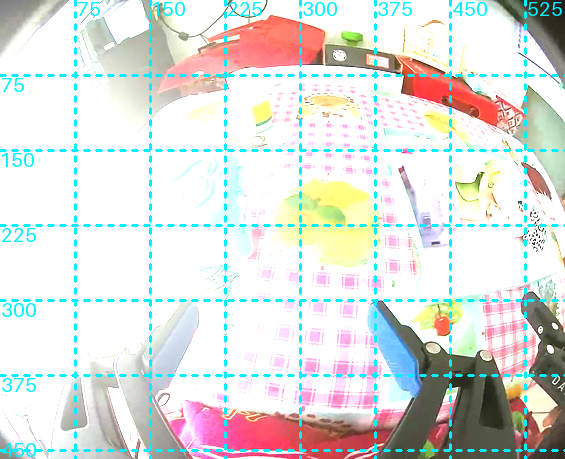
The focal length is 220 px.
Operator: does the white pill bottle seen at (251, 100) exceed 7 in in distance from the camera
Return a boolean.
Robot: True
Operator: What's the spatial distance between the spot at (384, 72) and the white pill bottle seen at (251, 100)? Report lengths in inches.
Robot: 14.4
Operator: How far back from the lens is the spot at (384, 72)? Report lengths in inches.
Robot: 14.0
